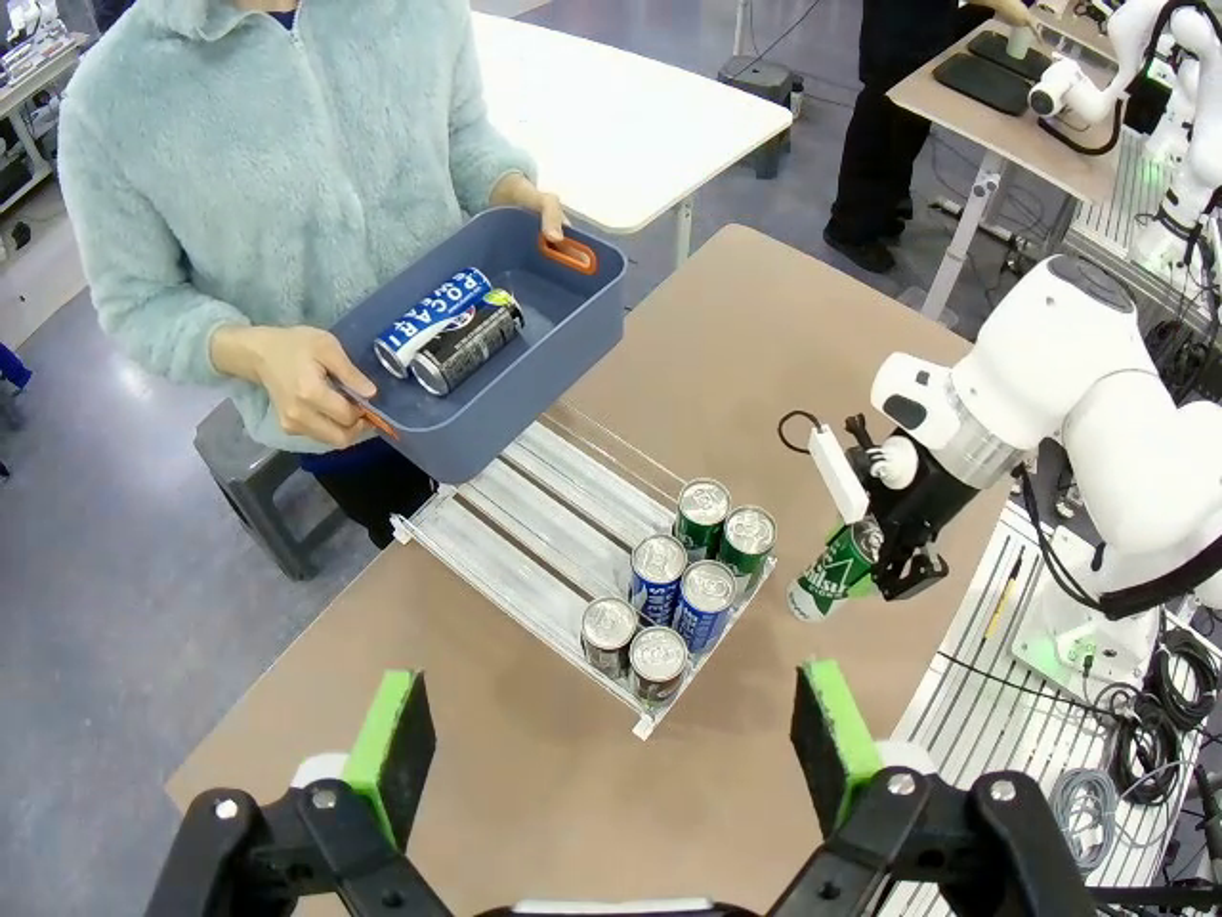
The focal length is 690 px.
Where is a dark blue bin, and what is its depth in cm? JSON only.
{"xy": [451, 434], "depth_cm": 56.9}
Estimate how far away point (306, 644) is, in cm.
73.0
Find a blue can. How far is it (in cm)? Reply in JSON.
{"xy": [455, 297], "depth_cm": 67.3}
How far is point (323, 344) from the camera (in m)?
0.558
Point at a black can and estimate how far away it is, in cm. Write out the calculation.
Pixel: (451, 358)
Opposite edges: (420, 384), (516, 302)
Span in pixels = sqrt((516 - 420)^2 + (384 - 302)^2) = 126 px
Physical span: about 12.5 cm
Depth = focal length * physical span / span in pixels = 690 * 12.5 / 126 = 68.5 cm
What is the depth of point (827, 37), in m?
3.597
